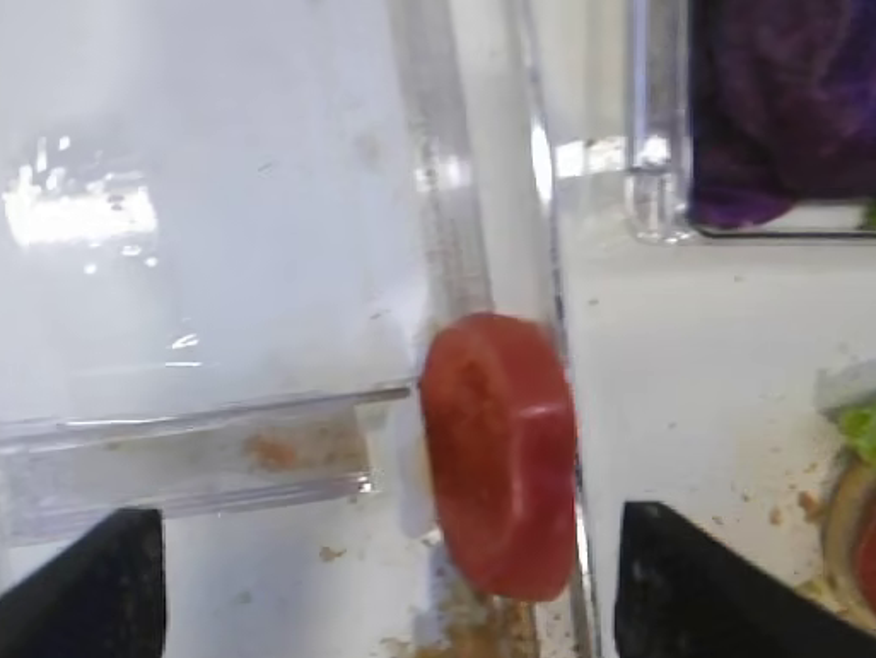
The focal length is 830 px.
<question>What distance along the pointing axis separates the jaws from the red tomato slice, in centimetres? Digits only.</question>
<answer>10.4</answer>
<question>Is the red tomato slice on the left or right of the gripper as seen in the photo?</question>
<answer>right</answer>
